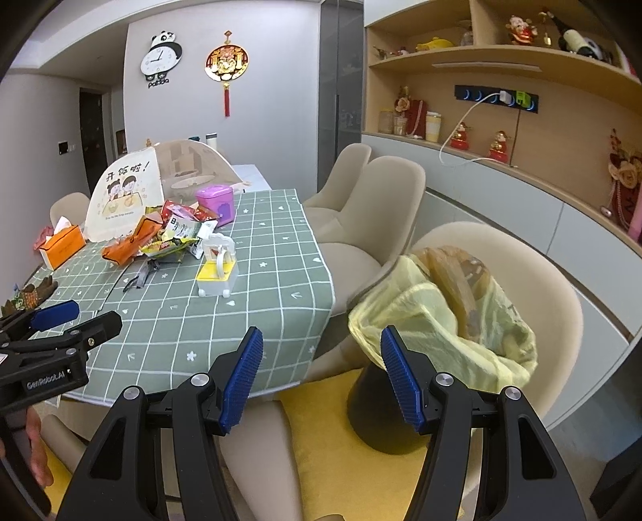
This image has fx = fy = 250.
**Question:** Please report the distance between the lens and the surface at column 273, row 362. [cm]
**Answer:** 33.4

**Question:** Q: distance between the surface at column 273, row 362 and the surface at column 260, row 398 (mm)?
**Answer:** 290

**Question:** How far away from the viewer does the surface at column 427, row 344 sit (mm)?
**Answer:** 222

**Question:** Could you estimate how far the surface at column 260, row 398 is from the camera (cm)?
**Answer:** 54.1

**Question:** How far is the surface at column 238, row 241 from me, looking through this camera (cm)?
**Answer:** 51.4

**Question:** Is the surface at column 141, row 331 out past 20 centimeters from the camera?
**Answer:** Yes

